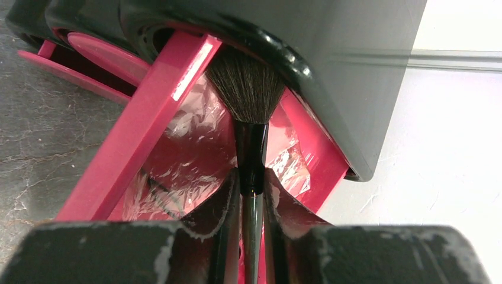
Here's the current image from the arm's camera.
- The drawer near (147, 118) — left of the gripper or not?
Options: Yes | No
- Yes
- Report fingertip-to-brush near (248, 118) range.
Options: 1cm | 4cm | 2cm
- 4cm
